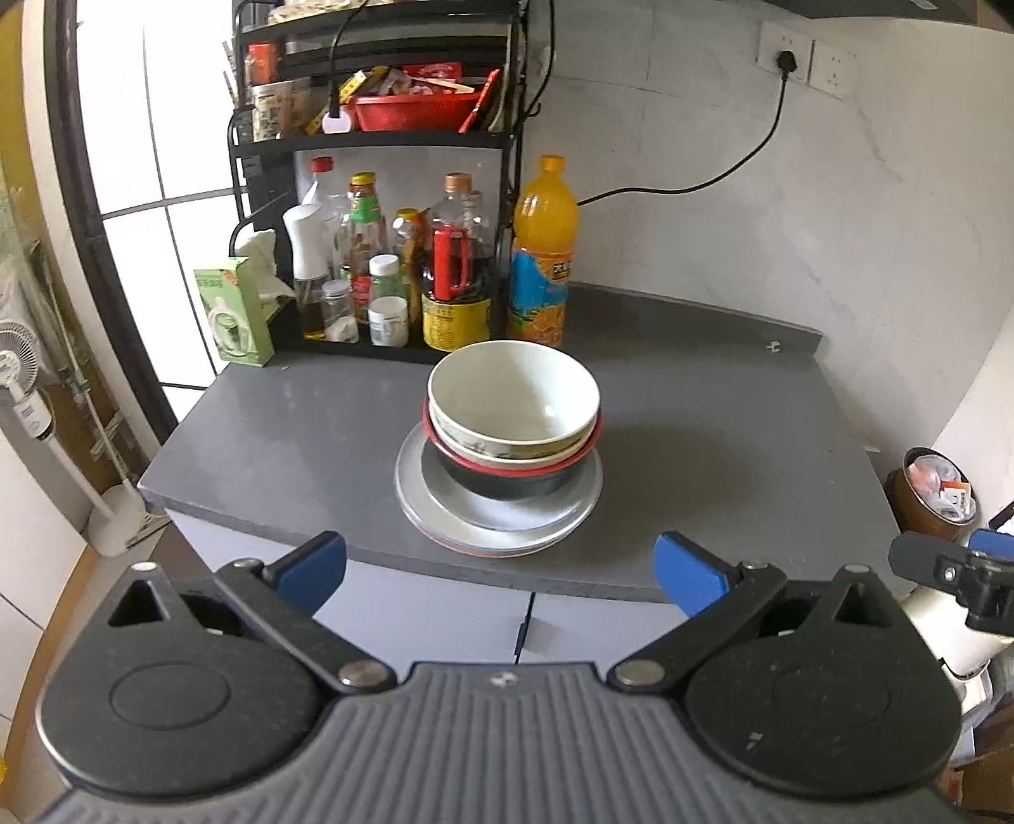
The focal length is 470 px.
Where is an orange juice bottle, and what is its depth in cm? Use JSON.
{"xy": [547, 207], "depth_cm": 53.8}
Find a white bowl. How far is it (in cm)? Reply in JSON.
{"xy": [505, 399], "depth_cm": 49.3}
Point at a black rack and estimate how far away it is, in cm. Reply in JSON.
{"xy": [388, 52], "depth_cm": 52.8}
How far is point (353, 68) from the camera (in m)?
0.537
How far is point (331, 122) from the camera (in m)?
0.516
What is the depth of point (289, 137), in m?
0.540
